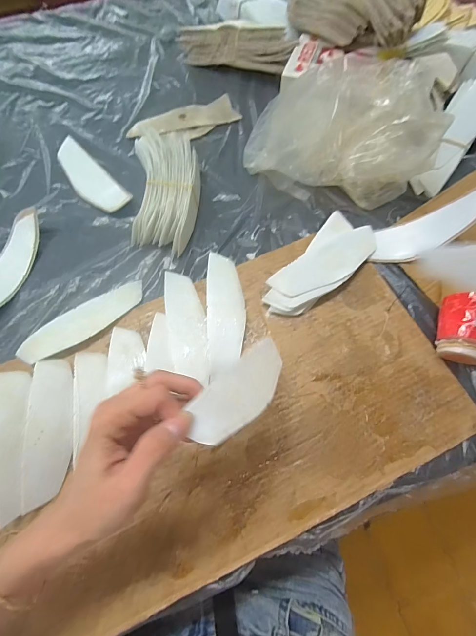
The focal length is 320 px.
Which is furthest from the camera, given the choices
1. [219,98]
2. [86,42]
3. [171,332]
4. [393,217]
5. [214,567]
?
[86,42]

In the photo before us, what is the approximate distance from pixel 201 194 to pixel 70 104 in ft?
0.968

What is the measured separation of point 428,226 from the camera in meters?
0.393

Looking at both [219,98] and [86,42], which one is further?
[86,42]

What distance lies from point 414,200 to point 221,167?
0.281 m

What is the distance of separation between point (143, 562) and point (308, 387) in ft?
0.763

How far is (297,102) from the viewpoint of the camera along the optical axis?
15.82 inches

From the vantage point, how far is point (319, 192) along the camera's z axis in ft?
1.480

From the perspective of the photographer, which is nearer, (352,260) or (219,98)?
(352,260)

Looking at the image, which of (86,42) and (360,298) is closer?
(360,298)

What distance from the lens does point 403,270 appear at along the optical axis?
408 millimetres

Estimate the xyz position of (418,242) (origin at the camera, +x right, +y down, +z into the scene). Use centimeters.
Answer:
(22.3, -9.3, 39.8)

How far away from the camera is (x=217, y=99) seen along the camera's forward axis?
0.534 m

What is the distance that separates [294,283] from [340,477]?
0.210 meters

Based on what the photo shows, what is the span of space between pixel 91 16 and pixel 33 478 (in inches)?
31.40

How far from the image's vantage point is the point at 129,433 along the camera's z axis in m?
0.215

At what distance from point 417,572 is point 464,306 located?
0.941 m

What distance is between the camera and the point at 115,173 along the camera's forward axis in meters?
0.477

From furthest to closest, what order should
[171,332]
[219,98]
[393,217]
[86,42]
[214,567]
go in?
1. [86,42]
2. [219,98]
3. [393,217]
4. [171,332]
5. [214,567]

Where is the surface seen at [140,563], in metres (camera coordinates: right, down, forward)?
(-0.091, 0.229, 0.301)

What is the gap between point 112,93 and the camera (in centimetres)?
54.5

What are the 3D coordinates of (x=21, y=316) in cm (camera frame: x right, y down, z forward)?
(-26.7, -0.2, 39.8)

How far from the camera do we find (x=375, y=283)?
40.1 centimetres
